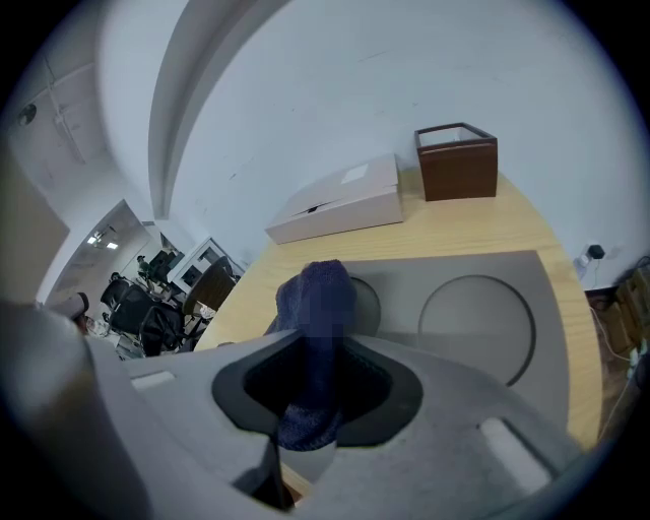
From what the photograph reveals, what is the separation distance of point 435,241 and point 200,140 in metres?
0.996

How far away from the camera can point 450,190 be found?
0.201 m

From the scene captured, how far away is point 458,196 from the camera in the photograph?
0.200 metres

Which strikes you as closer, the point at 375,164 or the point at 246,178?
the point at 375,164

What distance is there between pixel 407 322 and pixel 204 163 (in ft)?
3.422

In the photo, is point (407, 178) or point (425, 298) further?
point (407, 178)

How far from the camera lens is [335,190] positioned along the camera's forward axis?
31.3 centimetres

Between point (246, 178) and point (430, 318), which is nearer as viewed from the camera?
point (430, 318)

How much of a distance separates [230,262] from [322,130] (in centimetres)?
160.6

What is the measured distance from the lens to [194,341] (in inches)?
35.41

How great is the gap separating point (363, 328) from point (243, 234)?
3.642 ft

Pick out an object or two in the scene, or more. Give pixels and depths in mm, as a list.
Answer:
- cloth (315, 304): 102 mm

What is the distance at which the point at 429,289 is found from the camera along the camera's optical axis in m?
0.099

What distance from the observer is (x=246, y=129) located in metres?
0.435

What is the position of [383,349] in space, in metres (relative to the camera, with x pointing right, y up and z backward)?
(0.033, -0.050, -0.073)

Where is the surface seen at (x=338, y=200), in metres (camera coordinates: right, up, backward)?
(0.031, 0.104, -0.271)

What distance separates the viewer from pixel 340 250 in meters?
0.269

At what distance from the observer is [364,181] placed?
0.906 feet
